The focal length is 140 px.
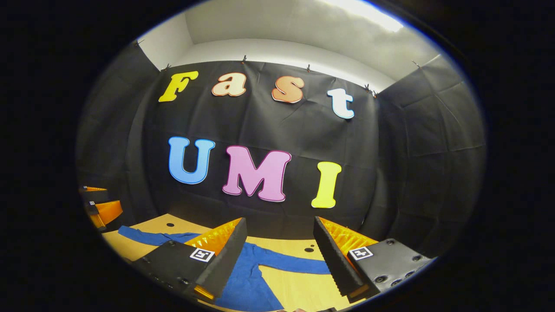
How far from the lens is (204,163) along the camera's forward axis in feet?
2.32

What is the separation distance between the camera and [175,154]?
670 millimetres

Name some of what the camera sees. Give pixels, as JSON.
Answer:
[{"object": "table", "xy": [303, 290]}, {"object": "jacket", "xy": [247, 282]}]

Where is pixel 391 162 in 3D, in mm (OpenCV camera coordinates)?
(772, 23, 715)

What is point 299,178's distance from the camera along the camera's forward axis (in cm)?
74.4

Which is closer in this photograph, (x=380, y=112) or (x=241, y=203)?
(x=241, y=203)

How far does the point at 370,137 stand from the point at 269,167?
0.74 m

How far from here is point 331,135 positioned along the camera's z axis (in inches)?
30.66

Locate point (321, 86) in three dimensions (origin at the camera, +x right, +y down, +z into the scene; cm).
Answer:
(30.4, -58.6, 81.3)

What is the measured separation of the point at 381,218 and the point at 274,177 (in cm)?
80.5

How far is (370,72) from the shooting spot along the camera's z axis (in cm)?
92.2

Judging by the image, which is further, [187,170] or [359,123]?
[359,123]

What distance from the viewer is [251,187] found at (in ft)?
2.38

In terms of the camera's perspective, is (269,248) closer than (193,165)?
Yes

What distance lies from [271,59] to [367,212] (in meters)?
1.51

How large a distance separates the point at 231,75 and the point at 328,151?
33.92 inches

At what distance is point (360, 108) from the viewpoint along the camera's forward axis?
0.83 m

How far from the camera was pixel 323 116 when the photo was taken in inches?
30.88
